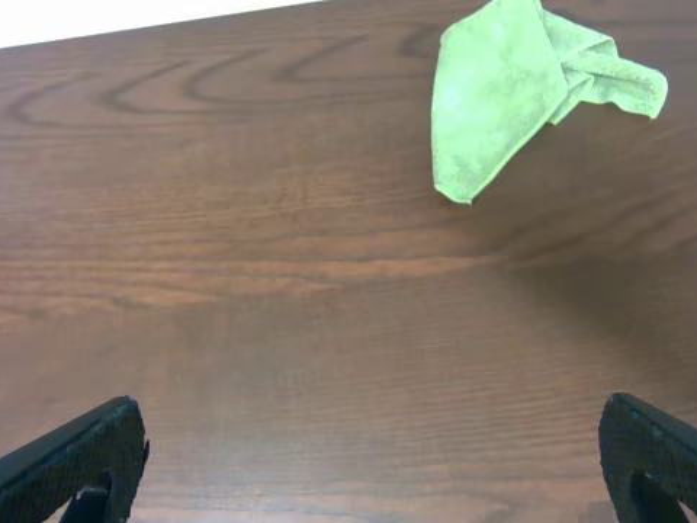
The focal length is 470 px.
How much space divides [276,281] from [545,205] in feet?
0.806

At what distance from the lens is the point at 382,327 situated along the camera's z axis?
1.274 feet

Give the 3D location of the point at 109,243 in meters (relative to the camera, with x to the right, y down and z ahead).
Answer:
(-0.226, -0.017, 0.452)

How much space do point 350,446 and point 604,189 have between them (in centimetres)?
30.8

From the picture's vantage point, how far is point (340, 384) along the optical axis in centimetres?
37.6

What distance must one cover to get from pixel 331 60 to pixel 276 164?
0.451ft

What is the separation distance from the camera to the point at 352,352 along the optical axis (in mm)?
385

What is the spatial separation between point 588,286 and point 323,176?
0.831 ft

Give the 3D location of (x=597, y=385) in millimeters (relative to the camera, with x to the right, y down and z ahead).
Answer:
(189, 94, 350)

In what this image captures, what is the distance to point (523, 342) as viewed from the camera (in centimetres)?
36.9

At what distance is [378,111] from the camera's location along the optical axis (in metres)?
0.469

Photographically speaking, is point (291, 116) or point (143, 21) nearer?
point (291, 116)

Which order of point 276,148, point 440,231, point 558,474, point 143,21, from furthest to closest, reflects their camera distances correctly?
point 143,21 > point 276,148 > point 440,231 > point 558,474

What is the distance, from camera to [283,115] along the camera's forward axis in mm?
482

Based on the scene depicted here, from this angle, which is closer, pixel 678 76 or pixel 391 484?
pixel 391 484

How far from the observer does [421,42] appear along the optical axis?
19.48 inches

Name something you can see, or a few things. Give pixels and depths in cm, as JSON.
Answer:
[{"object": "crumpled green cloth", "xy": [520, 87], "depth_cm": 42.4}]

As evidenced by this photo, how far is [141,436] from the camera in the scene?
0.098 m
